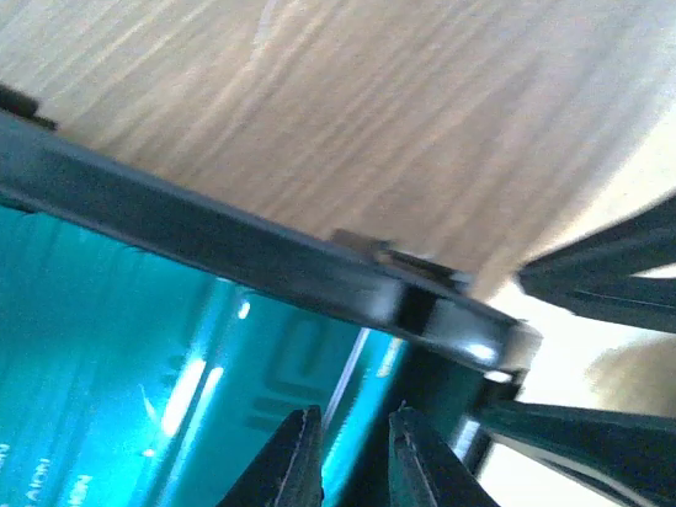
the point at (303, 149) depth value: 146 millimetres
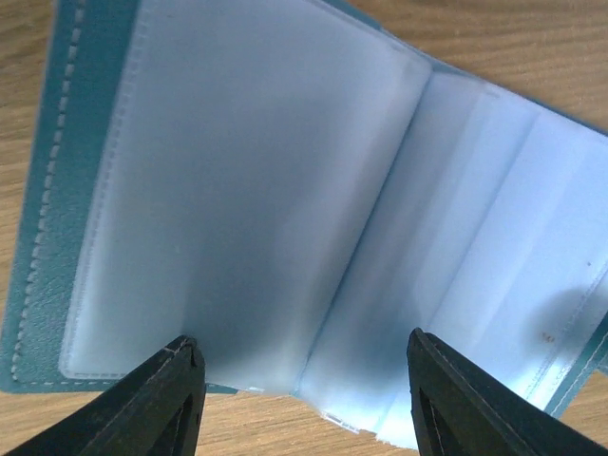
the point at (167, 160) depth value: 80 millimetres
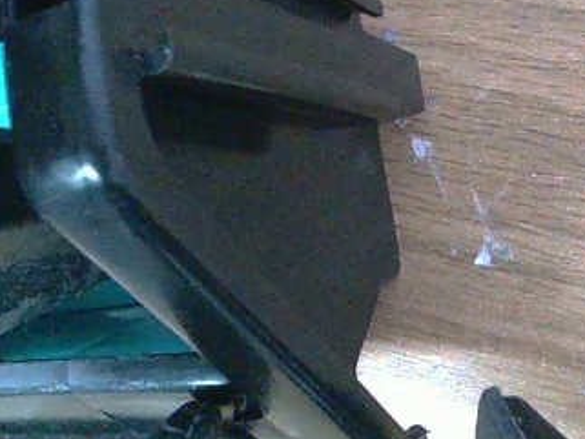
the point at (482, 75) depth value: 116 millimetres
